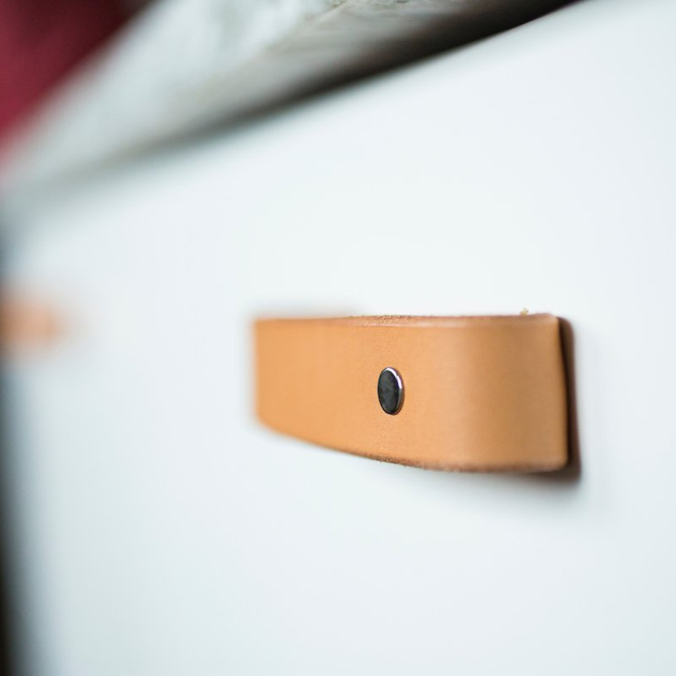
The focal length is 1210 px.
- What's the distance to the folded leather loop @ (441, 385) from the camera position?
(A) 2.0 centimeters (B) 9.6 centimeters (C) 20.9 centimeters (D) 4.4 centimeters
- C
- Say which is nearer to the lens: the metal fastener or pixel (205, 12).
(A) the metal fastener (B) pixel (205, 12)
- A
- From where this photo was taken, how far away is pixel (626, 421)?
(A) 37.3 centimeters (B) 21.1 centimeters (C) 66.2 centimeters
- B
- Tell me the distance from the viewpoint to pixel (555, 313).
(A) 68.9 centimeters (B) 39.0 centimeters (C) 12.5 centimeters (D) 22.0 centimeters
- D
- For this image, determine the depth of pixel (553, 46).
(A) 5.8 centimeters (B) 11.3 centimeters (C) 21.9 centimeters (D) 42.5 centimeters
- C
